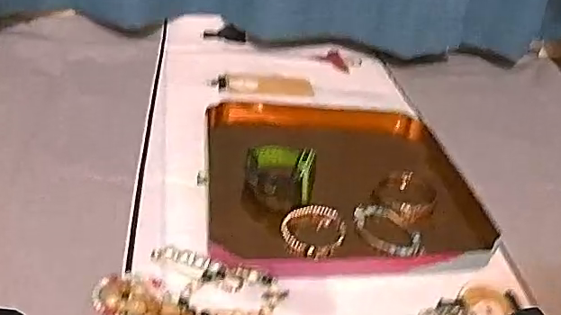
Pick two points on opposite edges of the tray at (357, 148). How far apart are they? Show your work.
Physical span ≈ 25.6 cm
Edges: (208, 188), (470, 188)
Span in the image = 470 - 208 = 262 px
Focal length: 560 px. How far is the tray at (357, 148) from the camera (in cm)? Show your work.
Distance = focal length · physical span / span in the image = 560 · 25.6 / 262 = 54.7 cm
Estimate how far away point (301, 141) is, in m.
0.59
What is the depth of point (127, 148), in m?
0.55
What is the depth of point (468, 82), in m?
0.79
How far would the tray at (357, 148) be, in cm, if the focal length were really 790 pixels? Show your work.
Distance = focal length · physical span / span in the image = 790 · 25.6 / 262 = 77.2 cm
